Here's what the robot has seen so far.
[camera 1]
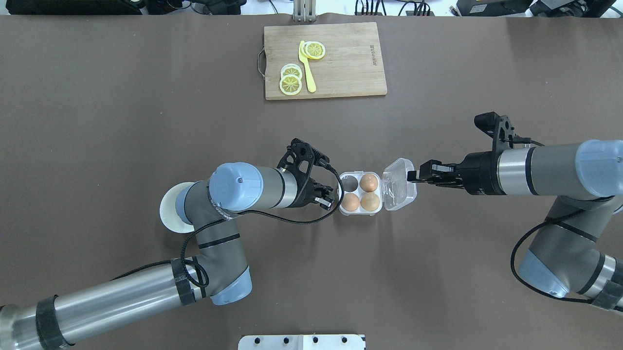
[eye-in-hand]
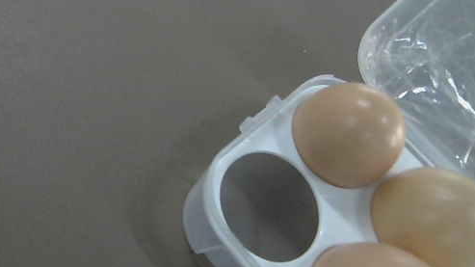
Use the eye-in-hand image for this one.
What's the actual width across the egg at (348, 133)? 1.6 inches.
